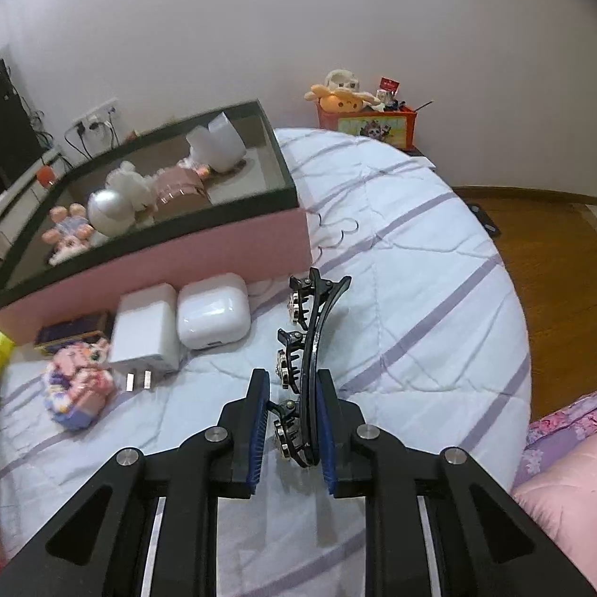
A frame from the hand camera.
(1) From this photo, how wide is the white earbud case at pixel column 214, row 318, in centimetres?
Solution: Around 4.1 centimetres across.
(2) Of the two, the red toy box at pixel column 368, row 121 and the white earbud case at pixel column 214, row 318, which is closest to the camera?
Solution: That would be the white earbud case.
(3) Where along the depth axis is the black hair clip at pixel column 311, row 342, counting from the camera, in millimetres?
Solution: 120 millimetres from the camera.
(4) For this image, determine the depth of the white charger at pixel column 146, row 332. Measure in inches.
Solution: I'd estimate 5.9 inches.
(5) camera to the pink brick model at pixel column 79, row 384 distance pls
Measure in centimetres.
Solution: The depth is 13.2 centimetres.
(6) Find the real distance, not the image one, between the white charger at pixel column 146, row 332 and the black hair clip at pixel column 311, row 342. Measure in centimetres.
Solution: It's about 9.4 centimetres.
